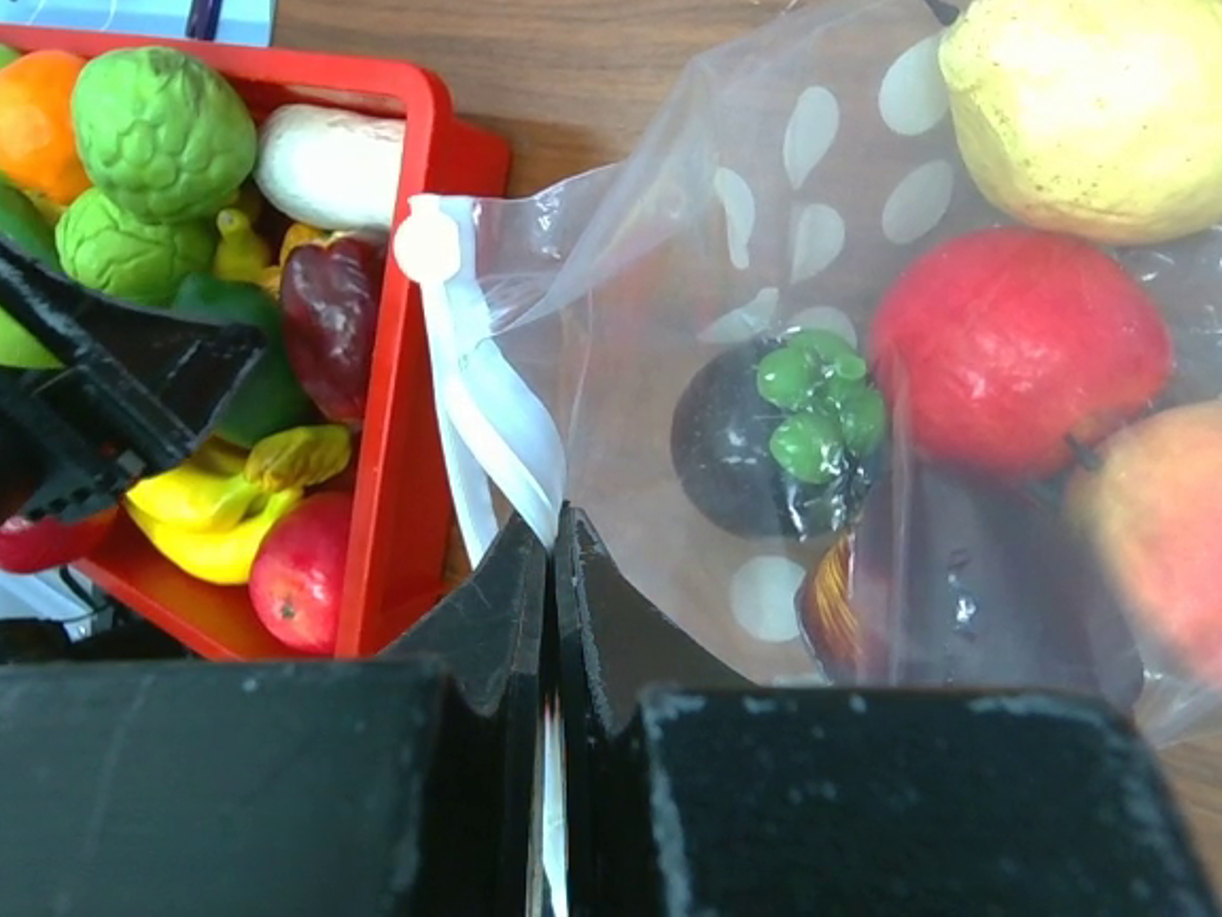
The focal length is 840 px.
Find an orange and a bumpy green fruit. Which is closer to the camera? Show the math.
Orange: at (26, 98), depth ≈ 39.3 cm
Bumpy green fruit: at (164, 126), depth ≈ 33.3 cm
Comparison: 33.3 < 39.3
Closer to the camera: bumpy green fruit
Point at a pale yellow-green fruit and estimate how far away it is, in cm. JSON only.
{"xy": [1083, 73], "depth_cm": 22.1}
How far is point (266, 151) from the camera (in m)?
0.38
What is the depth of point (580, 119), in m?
0.36
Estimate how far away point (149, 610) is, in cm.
44.4
